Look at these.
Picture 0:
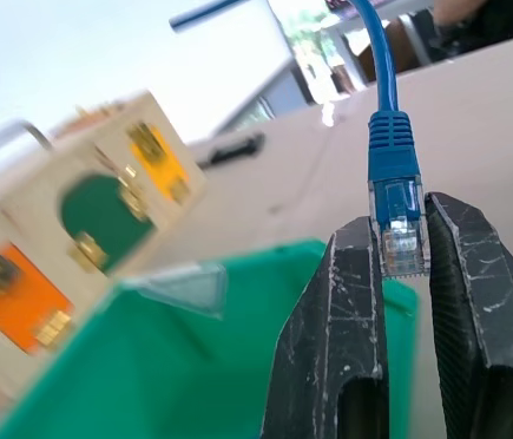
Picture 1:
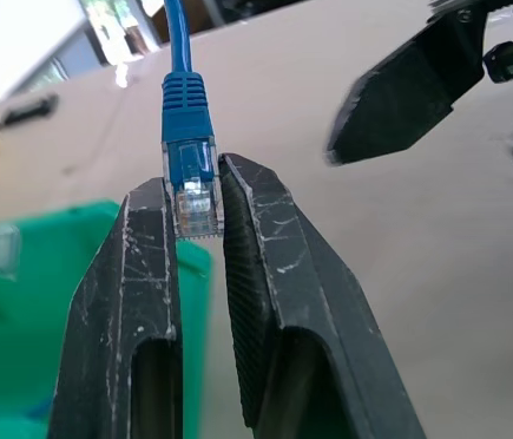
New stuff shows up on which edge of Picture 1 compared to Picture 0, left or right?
Right
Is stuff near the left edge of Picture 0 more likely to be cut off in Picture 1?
Yes
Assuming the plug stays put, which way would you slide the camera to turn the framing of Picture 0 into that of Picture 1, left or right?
Right
